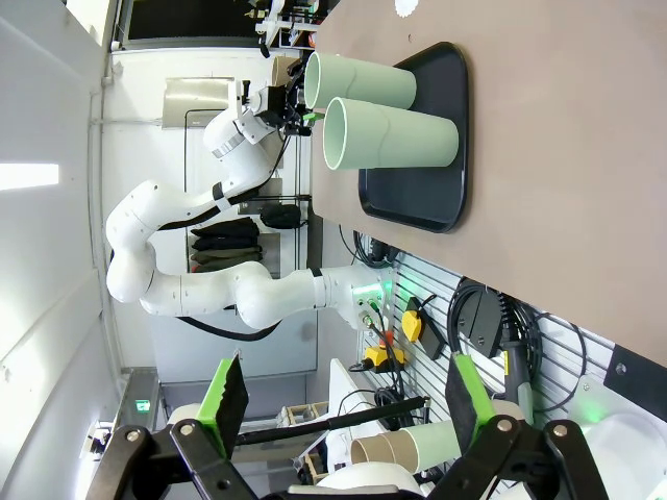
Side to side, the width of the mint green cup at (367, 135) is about 73 millimetres.
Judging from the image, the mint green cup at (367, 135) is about 174 millimetres long.
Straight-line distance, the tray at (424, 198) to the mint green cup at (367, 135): 177 millimetres.
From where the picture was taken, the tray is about 545 millimetres away.
